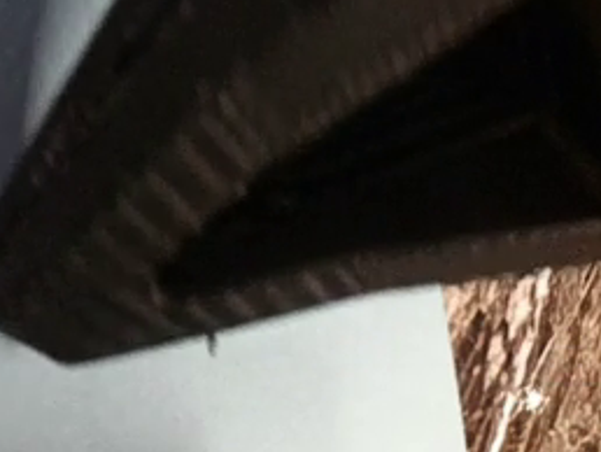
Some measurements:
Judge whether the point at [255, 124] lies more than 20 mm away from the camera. Yes.
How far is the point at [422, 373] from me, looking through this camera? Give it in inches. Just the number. 5.6
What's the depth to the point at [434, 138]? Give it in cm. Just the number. 8.1
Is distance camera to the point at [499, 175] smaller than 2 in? No.
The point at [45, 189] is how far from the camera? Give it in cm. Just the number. 6.3
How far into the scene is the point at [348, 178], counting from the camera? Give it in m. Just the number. 0.079
